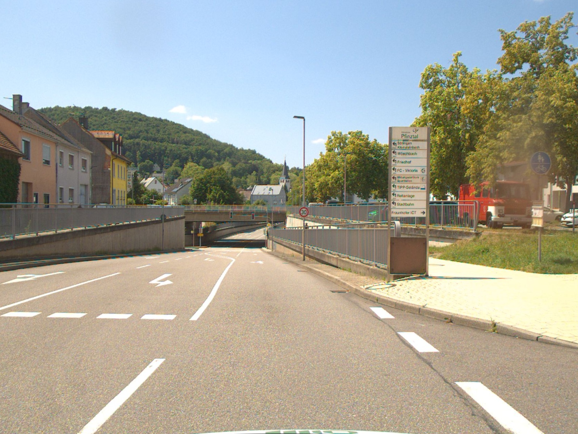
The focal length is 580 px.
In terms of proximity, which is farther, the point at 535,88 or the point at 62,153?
the point at 62,153

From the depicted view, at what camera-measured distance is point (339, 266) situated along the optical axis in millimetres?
23430

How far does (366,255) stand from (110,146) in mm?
60635

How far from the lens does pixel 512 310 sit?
966cm

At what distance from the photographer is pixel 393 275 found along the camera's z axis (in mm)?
14933

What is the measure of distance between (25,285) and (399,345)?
10356mm

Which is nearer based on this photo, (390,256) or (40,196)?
(390,256)

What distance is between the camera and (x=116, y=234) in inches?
1544

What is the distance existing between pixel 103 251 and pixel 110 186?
126 ft

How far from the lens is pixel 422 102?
33.0 m

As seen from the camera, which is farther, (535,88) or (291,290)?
(535,88)

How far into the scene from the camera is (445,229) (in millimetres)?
27328

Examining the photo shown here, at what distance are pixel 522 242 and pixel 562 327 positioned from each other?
13.6 meters

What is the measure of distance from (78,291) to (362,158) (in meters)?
36.1

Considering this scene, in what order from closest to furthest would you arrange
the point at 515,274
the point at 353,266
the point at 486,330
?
1. the point at 486,330
2. the point at 515,274
3. the point at 353,266

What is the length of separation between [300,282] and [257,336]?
31.3 ft

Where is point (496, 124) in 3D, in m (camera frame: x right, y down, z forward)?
(9.06, -3.86, 25.62)

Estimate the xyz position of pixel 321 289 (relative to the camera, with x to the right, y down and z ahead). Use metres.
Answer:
(0.86, 1.81, 15.43)

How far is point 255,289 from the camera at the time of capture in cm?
1494

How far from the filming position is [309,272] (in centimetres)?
2369

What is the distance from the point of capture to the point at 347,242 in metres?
22.7

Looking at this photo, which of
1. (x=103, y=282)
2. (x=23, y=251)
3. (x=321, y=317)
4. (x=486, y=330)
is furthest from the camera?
(x=23, y=251)

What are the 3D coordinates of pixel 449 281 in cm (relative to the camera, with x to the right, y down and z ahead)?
(374, 143, 1365)
